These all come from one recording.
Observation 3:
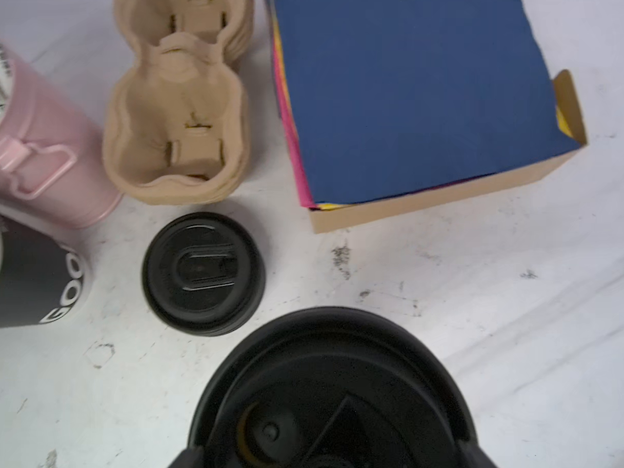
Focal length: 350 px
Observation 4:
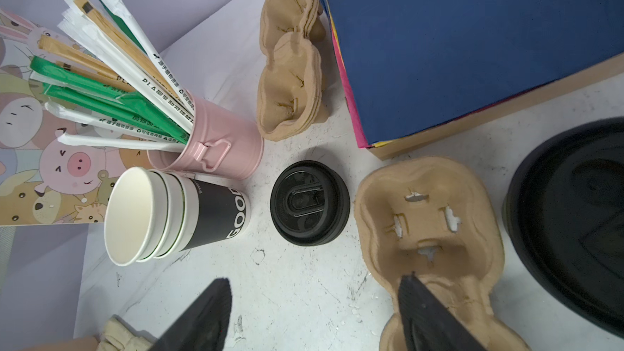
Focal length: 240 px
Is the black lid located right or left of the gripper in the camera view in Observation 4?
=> right
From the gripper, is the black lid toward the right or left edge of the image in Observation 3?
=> left
